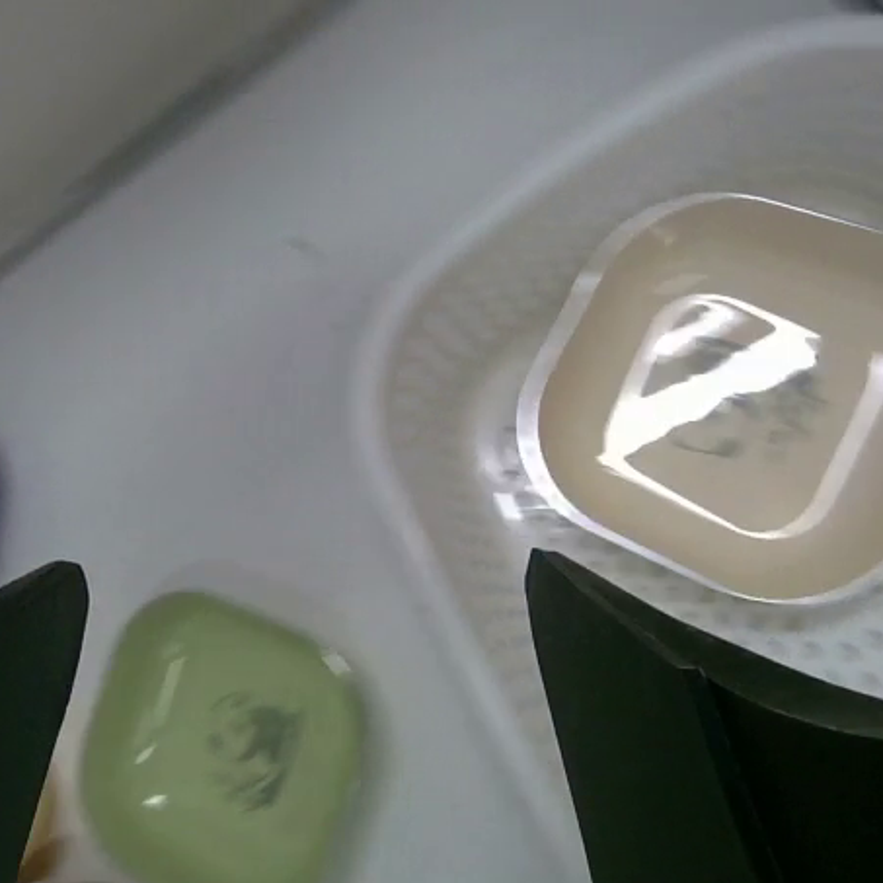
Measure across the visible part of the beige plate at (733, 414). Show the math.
Real span ~ 15.0 cm
Edges: (695, 578), (804, 212)
Span in the image = sqrt((804 - 695)**2 + (578 - 212)**2) = 382 px
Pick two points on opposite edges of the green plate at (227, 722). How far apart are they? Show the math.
Real span ~ 13.7 cm
Edges: (91, 722), (344, 810)
Span in the image = sqrt((344 - 91)**2 + (810 - 722)**2) = 268 px
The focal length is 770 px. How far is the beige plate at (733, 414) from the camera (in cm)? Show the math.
Depth = focal length * real span / span in the image = 770 * 15.0 / 382 = 30.2 cm
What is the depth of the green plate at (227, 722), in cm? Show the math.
Depth = focal length * real span / span in the image = 770 * 13.7 / 268 = 39.4 cm
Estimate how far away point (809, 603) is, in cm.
29.0
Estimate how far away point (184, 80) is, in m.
0.47
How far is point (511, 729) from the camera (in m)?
0.25
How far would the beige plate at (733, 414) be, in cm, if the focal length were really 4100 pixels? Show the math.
Depth = focal length * real span / span in the image = 4100 * 15.0 / 382 = 161.0 cm
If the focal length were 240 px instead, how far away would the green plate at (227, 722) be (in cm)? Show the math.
Depth = focal length * real span / span in the image = 240 * 13.7 / 268 = 12.3 cm
